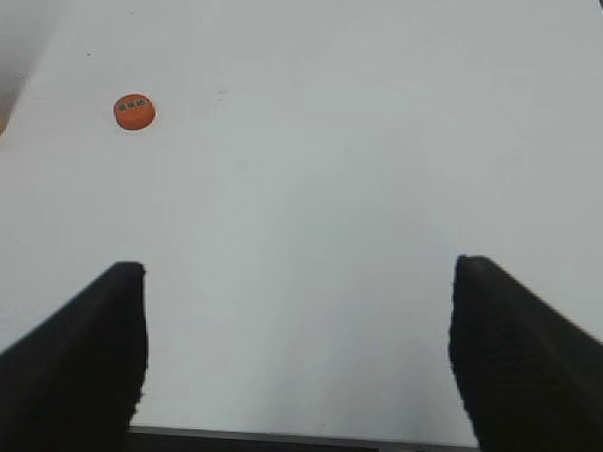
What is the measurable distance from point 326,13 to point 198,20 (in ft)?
0.39

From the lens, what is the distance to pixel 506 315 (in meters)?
0.10

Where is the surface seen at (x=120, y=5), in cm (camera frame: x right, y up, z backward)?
(-16.8, 20.4, -53.4)

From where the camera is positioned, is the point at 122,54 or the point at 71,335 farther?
the point at 122,54

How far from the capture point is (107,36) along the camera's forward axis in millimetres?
511

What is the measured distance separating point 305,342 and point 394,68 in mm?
253

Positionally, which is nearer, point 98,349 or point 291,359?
point 98,349

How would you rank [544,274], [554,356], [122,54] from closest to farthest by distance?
1. [554,356]
2. [544,274]
3. [122,54]

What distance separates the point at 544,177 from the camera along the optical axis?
43.1 cm

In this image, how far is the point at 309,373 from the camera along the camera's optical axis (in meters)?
0.35

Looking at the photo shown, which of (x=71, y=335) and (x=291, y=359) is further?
(x=291, y=359)

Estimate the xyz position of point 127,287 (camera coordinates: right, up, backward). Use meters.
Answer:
(-0.031, -0.011, -0.108)

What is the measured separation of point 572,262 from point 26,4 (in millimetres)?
509

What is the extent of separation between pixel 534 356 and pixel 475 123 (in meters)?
0.40

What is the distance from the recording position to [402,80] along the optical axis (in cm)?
48.4

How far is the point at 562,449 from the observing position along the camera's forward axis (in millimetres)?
78

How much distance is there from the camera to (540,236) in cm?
40.4

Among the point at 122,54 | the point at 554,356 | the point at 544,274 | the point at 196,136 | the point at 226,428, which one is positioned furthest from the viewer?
the point at 122,54

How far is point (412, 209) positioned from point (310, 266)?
0.09 metres

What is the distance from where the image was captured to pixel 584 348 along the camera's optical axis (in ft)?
0.28

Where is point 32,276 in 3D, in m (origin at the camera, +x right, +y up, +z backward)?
(-0.173, -0.032, -0.386)

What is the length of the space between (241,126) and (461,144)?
0.17m

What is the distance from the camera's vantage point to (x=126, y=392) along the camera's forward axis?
111 mm
